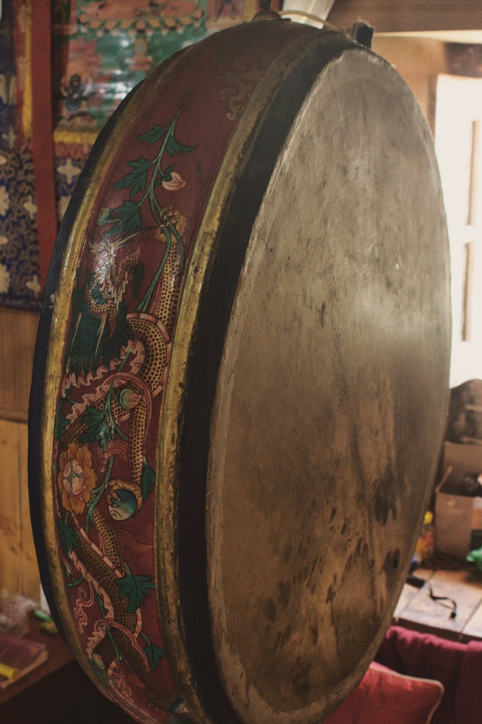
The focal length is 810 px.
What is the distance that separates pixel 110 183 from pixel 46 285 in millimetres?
115

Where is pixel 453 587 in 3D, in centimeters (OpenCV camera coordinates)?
(64, 67, 240)

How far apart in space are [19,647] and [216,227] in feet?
6.50

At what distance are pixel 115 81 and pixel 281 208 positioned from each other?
1837 mm

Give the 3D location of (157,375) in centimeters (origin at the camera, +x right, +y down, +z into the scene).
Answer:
(-7, 1, 71)

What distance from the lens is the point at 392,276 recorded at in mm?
1115

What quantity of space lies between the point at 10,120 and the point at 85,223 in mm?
2078

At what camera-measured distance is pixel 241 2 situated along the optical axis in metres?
2.17

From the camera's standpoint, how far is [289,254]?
2.64 feet

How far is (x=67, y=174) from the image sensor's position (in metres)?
2.57

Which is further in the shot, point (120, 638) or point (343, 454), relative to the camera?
point (343, 454)

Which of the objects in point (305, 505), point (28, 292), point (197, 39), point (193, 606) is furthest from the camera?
point (28, 292)

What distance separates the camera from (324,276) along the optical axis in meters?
0.90

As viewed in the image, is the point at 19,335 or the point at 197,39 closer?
the point at 197,39

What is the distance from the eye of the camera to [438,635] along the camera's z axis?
87.1 inches

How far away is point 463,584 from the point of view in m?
2.41

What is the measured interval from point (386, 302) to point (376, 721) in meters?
1.45

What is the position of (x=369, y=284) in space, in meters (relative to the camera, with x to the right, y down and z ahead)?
(0.16, -0.10, 1.03)

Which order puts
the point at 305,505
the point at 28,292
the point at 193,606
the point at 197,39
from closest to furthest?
the point at 193,606 → the point at 305,505 → the point at 197,39 → the point at 28,292

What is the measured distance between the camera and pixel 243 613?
786 millimetres

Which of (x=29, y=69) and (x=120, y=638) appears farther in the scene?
(x=29, y=69)

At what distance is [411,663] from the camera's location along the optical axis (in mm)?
2193

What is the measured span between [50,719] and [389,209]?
196cm
